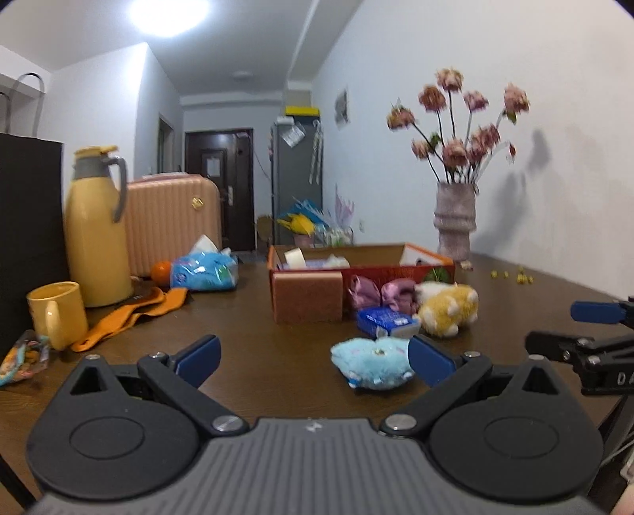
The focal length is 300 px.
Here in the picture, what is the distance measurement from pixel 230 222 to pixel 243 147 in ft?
4.225

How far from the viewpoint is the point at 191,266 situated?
0.552 metres

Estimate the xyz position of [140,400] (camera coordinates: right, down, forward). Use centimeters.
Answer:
(-4.4, 3.4, 5.9)

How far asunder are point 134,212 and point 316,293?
0.490 m

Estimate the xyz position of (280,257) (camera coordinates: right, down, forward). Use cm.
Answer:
(-8.1, -1.6, 66.8)

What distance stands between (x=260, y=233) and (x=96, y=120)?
2.945m

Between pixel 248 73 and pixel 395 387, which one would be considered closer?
pixel 395 387

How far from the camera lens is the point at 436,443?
0.049m

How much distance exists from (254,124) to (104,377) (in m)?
5.125

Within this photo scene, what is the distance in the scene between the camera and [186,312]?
45.6 centimetres

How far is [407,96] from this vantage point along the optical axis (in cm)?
133.7

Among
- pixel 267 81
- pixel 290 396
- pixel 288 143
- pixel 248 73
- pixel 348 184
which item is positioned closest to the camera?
pixel 290 396

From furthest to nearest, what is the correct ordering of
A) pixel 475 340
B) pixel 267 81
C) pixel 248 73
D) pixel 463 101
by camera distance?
pixel 267 81, pixel 248 73, pixel 463 101, pixel 475 340

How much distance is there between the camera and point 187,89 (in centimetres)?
363.5

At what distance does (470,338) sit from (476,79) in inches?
39.46

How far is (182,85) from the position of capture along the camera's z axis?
3.466 meters

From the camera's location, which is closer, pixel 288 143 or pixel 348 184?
pixel 348 184

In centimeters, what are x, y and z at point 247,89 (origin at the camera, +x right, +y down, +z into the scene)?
(-106.5, -273.0, 395.4)

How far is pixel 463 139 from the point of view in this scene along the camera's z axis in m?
0.986

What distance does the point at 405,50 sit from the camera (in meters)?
1.251

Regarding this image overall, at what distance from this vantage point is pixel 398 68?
1.365 metres

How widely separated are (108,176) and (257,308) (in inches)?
15.37

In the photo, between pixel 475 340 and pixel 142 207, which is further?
pixel 142 207
